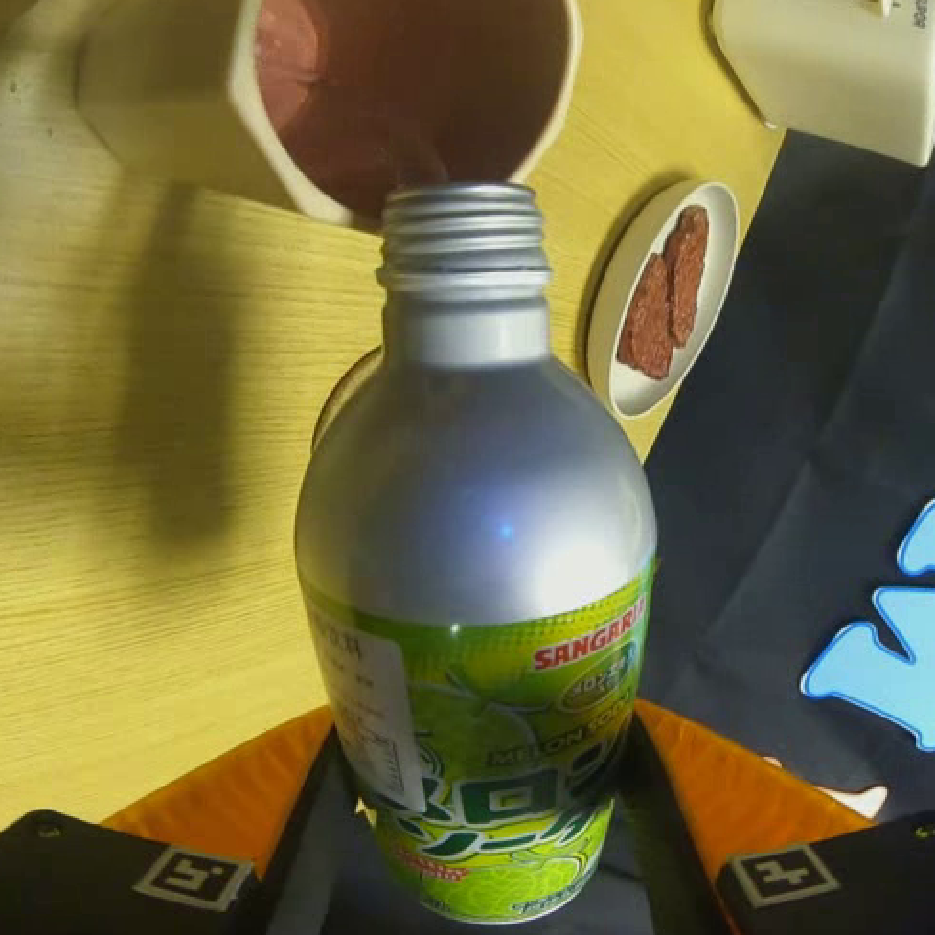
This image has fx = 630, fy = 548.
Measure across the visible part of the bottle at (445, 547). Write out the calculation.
Real size ≈ 5.6 cm
Edge pixels: (296, 528), (650, 573)
Apparent size = √((650 - 296)² + (573 - 528)²) = 357 px
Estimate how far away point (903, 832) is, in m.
0.068
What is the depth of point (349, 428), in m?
0.094
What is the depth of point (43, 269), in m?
0.158
